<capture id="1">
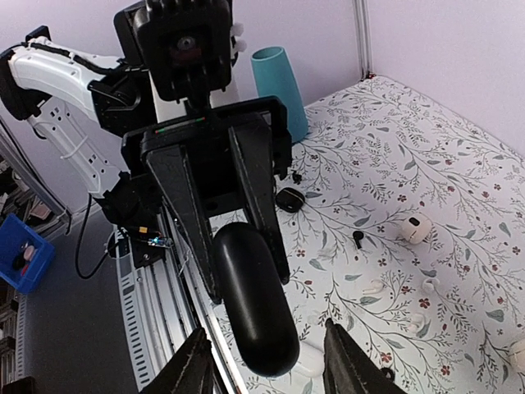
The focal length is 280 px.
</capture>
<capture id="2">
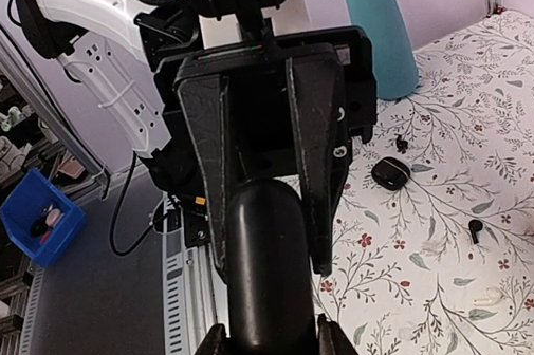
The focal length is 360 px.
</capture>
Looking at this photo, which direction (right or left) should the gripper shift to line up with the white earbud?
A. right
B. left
A. right
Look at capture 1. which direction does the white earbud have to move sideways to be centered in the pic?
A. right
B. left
B. left
